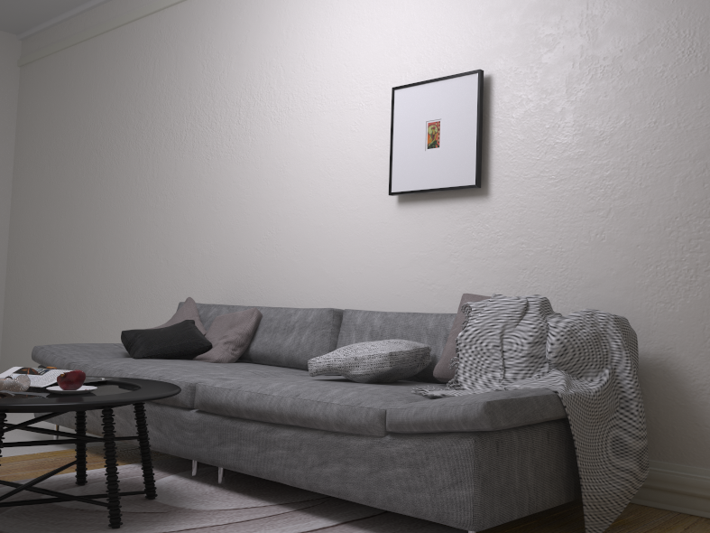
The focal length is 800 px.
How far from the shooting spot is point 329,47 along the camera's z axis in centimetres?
467

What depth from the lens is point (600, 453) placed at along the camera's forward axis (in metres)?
2.79

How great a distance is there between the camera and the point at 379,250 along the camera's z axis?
4298 millimetres

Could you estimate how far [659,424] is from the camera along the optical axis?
3154 millimetres

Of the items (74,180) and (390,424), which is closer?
(390,424)

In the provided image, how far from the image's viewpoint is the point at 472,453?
2.40m

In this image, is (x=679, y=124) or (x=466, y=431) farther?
(x=679, y=124)

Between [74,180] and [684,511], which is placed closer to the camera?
[684,511]

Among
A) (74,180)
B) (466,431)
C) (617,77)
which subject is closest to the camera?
(466,431)

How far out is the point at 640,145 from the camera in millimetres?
3272

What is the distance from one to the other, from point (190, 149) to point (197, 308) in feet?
4.48

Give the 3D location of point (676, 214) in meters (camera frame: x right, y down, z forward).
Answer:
(1.30, -0.21, 3.15)

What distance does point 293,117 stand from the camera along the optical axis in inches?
191

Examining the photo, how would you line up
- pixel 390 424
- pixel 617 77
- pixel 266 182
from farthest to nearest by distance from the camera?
pixel 266 182, pixel 617 77, pixel 390 424

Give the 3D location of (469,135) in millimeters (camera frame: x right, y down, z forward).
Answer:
(554, -631, 3827)

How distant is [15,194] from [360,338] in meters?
4.98

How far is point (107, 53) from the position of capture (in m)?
6.53

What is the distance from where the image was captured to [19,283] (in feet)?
24.3

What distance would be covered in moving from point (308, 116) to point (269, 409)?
7.35 ft

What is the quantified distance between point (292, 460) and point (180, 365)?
1.16 metres

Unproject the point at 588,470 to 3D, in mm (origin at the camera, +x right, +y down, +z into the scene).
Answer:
(802, 698, 2717)

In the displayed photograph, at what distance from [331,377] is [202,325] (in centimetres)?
129

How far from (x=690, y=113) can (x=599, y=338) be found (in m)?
0.99
